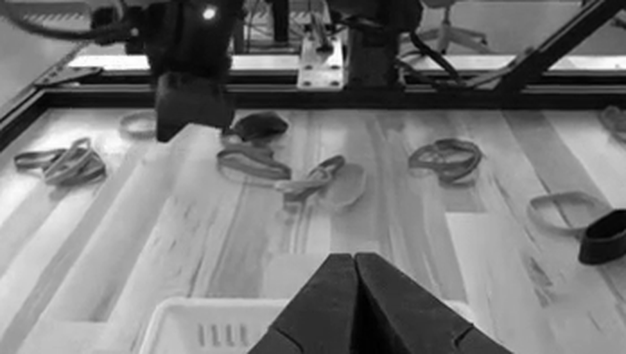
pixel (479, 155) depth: 51.8 centimeters
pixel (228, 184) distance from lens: 49.5 centimeters
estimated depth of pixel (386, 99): 62.4 centimeters
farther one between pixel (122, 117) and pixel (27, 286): pixel (122, 117)
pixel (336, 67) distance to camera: 67.6 centimeters
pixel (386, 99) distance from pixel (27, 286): 39.3 centimeters
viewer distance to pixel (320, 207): 46.2 centimeters
